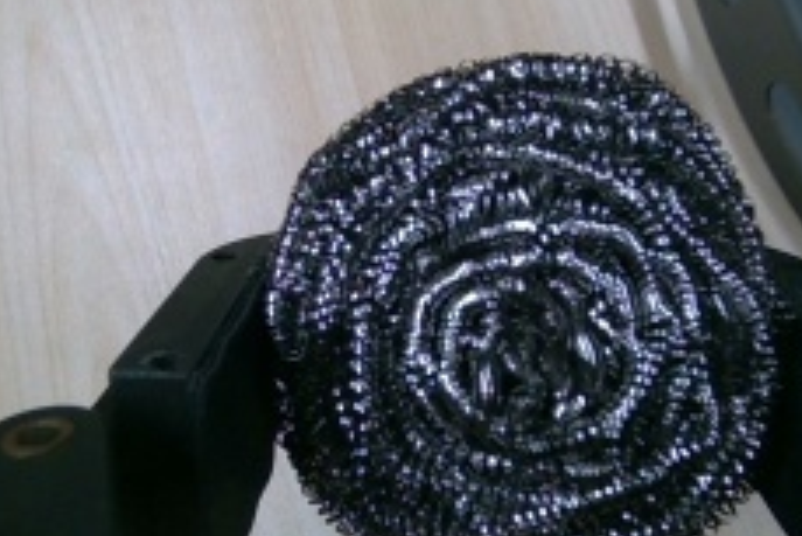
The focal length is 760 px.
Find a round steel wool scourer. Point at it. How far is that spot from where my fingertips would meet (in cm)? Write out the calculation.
Where the fingertips would meet: at (482, 275), depth ~ 11.2 cm
Round steel wool scourer: at (523, 306), depth ~ 6.4 cm
Forward = object depth - fingertip depth = 6.4 - 11.2 = -4.8 cm
Right of the fingertips ~ 0.0 cm
Down from the fingertips ~ 0.0 cm
Distance = sqrt(forward**2 + right**2 + down**2) = sqrt((-4.8)**2 + 0.0**2 + 0.0**2) = 4.8 cm
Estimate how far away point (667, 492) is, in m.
0.066
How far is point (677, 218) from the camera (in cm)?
6.5
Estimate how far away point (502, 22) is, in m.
0.191
